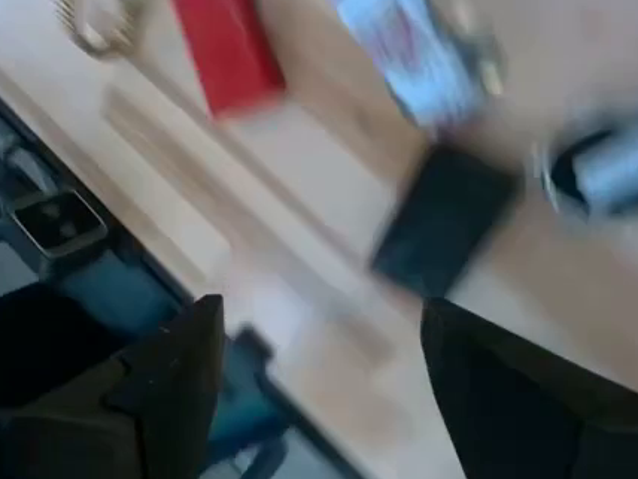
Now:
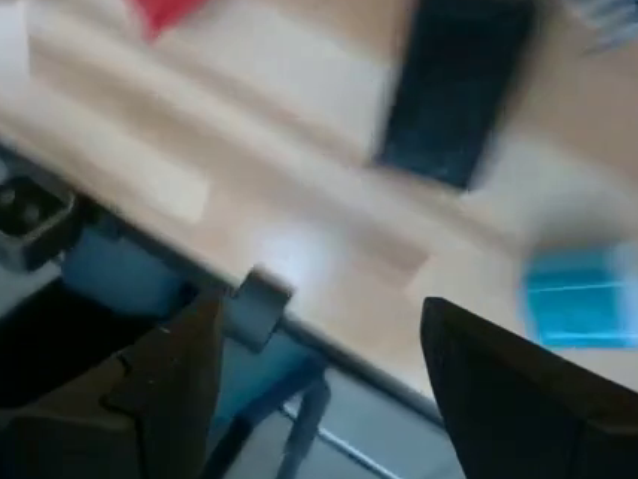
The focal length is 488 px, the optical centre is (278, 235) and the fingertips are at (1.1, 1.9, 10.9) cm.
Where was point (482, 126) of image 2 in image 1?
[463, 258]
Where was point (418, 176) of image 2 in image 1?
[399, 286]
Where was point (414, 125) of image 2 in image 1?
[404, 244]
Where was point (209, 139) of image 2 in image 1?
[239, 209]
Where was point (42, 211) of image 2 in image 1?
[76, 229]
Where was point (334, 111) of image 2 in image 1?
[346, 216]
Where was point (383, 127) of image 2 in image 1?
[381, 239]
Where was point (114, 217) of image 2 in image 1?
[137, 248]
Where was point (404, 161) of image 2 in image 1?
[389, 270]
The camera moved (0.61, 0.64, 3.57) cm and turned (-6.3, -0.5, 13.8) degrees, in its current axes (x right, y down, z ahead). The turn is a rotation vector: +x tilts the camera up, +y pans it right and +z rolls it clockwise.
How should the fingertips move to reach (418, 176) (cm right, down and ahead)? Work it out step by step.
In image 1: (399, 286)
Lens distortion: small
Without the rotation = (399, 286) rotated by (6.3, 0.5, -13.8) degrees = (405, 202)
Disparity in y = 202 - 176 = 26 px
Pixels from centre = 202 - 235 = -33 px
Depth = (focal length * move down - pixels from centre * move ahead) / disparity = (488 * 0.64 - (-33) * 3.57) / 26 = (312.32 - (-117.81)) / 26 = 430.13 / 26 = 16.5 cm
Right of the camera = (x - centre x) * depth / focal length = (418 - 278) * 16.5 / 488 = 4.7 cm
Down from the camera = (y - centre y) * depth / focal length = (176 - 235) * 16.5 / 488 = -2.0 cm
From the fingertips = (right, down, depth) - fingertips = (4.7, -2.0, 16.5) - (1.1, 1.9, 10.9) = (3.6, -3.9, 5.6) cm
Between the fingers? no
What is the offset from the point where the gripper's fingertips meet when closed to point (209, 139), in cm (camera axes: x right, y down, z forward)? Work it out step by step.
In image 1: (239, 209)
Lens distortion: small
Without the rotation = (239, 209) rotated by (6.3, 0.5, -13.8) degrees = (231, 165)
Disparity in y = 165 - 139 = 26 px
Pixels from centre = 165 - 235 = -70 px
Depth = (focal length * move down - pixels from centre * move ahead) / disparity = (488 * 0.64 - (-70) * 3.57) / 26 = (312.32 - (-249.9)) / 26 = 562.22 / 26 = 21.6 cm
Right of the camera = (x - centre x) * depth / focal length = (209 - 278) * 21.6 / 488 = -3.1 cm
Down from the camera = (y - centre y) * depth / focal length = (139 - 235) * 21.6 / 488 = -4.2 cm
From the fingertips = (right, down, depth) - fingertips = (-3.1, -4.2, 21.6) - (1.1, 1.9, 10.9) = (-4.2, -6.1, 10.7) cm
Between the fingers? no
